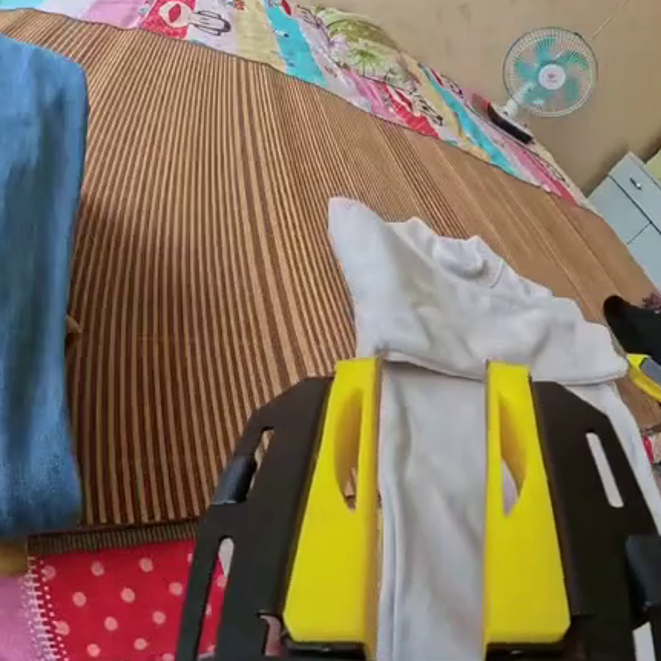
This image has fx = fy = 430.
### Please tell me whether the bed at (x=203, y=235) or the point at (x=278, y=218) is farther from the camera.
the point at (x=278, y=218)

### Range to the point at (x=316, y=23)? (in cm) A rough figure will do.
about 134 centimeters

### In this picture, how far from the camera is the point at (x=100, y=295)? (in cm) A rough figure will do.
about 35 centimeters

